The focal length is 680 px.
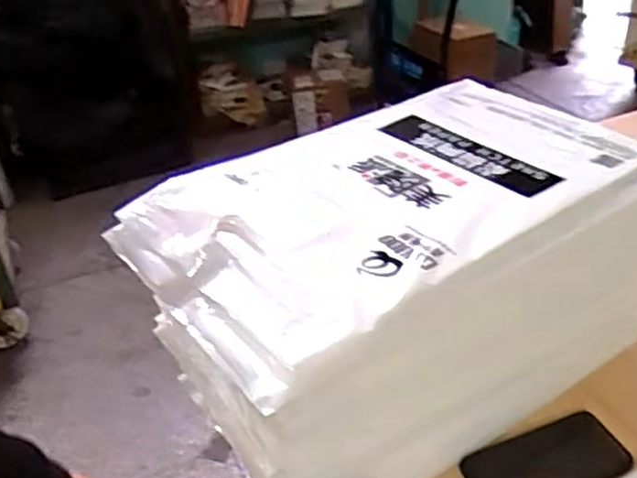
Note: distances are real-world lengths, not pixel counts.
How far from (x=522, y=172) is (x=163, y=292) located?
33.7cm

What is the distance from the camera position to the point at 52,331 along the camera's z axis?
221.3 centimetres

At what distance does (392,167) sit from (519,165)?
0.396ft

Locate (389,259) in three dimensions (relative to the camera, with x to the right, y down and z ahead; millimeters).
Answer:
(56, 16, 522)

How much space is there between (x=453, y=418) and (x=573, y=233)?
0.19 metres

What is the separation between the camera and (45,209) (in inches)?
110.04

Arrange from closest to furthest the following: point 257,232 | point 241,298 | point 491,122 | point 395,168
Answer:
1. point 241,298
2. point 257,232
3. point 395,168
4. point 491,122

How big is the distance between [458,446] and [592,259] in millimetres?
211

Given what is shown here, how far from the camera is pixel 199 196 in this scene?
25.29 inches

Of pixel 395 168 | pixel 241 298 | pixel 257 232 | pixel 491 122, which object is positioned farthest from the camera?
pixel 491 122

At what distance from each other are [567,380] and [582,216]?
0.696ft

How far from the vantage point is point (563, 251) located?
556 mm

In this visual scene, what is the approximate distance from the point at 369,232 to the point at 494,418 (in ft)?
0.72

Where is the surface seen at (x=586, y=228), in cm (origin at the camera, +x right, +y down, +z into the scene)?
(22.8, -0.9, 55.8)

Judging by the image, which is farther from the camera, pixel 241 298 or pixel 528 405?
pixel 528 405

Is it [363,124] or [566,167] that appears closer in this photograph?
[566,167]

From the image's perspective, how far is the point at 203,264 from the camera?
56.0 centimetres

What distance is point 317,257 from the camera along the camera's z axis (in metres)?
0.54

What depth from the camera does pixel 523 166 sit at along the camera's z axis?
63.3 cm

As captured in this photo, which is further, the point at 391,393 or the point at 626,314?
the point at 626,314

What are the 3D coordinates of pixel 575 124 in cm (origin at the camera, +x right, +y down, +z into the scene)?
(27.6, -12.3, 71.3)

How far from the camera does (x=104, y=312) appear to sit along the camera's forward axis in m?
2.19

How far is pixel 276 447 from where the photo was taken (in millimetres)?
512
